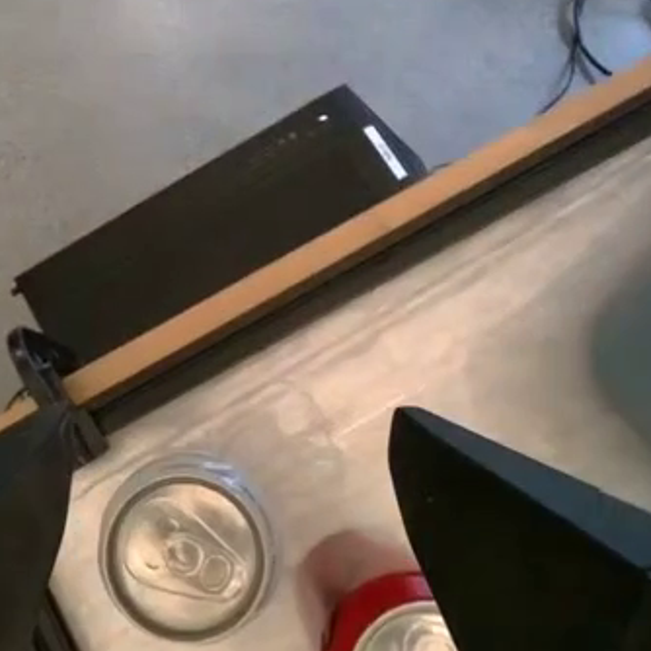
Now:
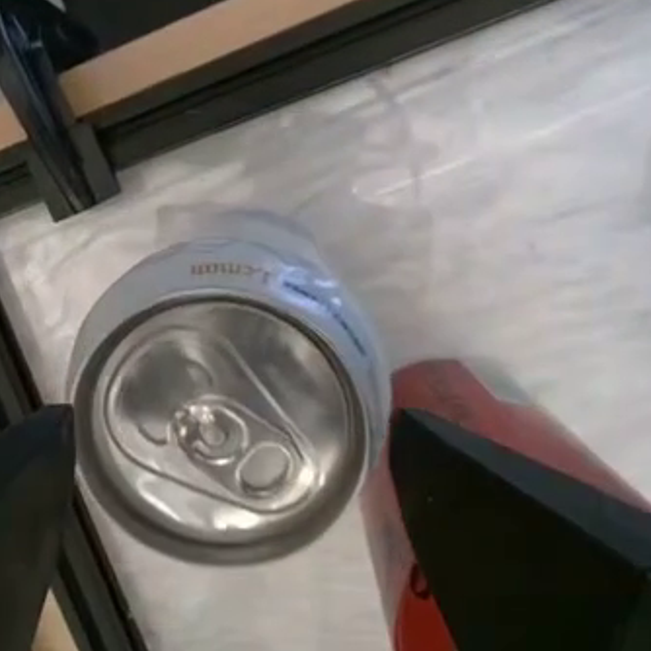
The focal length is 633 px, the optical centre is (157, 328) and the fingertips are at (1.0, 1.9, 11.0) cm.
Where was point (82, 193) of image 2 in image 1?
[83, 451]
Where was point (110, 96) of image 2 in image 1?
[95, 390]
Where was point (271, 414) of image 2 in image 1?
[215, 542]
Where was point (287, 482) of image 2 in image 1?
[233, 583]
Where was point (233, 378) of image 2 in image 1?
[191, 524]
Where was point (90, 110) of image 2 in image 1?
[84, 400]
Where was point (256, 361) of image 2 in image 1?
[204, 515]
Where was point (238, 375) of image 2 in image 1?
[194, 522]
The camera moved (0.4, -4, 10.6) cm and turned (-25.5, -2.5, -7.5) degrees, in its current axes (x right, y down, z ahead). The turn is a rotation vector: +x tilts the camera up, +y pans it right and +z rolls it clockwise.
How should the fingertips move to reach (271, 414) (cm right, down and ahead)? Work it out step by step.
Match in image 1: (215, 542)
Lens distortion: small
With the camera's turn undone = (215, 542) rotated by (25.5, 2.5, 7.5) degrees = (231, 261)
Parallax in y = 261 - 414 = -153 px
Pixels from centre = 261 - 328 = -67 px
Depth = (focal length * move down - pixels from centre * move ahead) / parallax = (633 * (-4) - (-67) * 10.6) / (-153) = (-2532 - (-710.2)) / (-153) = -1821.8 / (-153) = 11.9 cm
Right of the camera = (x - centre x) * depth / focal length = (271 - 157) * 11.9 / 633 = 2.1 cm
Down from the camera = (y - centre y) * depth / focal length = (414 - 328) * 11.9 / 633 = 1.6 cm
From the fingertips = (right, down, depth) - fingertips = (2.1, 1.6, 11.9) - (1.0, 1.9, 11.0) = (1.1, -0.3, 0.9) cm
Between the fingers? maybe
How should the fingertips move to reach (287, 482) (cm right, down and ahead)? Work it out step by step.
Match in image 1: (233, 583)
Lens distortion: small
With the camera's turn undone = (233, 583) rotated by (25.5, 2.5, 7.5) degrees = (241, 299)
Parallax in y = 299 - 482 = -183 px
Pixels from centre = 299 - 328 = -29 px
Depth = (focal length * move down - pixels from centre * move ahead) / parallax = (633 * (-4) - (-29) * 10.6) / (-183) = (-2532 - (-307.4)) / (-183) = -2224.6 / (-183) = 12.2 cm
Right of the camera = (x - centre x) * depth / focal length = (287 - 157) * 12.2 / 633 = 2.5 cm
Down from the camera = (y - centre y) * depth / focal length = (482 - 328) * 12.2 / 633 = 3.0 cm
From the fingertips = (right, down, depth) - fingertips = (2.5, 3.0, 12.2) - (1.0, 1.9, 11.0) = (1.5, 1.1, 1.2) cm
Between the fingers? maybe
